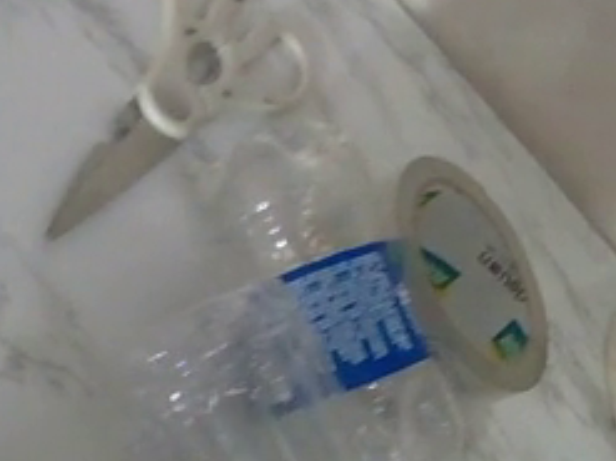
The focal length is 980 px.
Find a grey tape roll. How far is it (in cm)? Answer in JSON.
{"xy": [475, 290], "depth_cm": 43.0}
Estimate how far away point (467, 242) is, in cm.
42.7
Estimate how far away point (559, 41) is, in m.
0.576
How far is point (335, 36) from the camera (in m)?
0.490
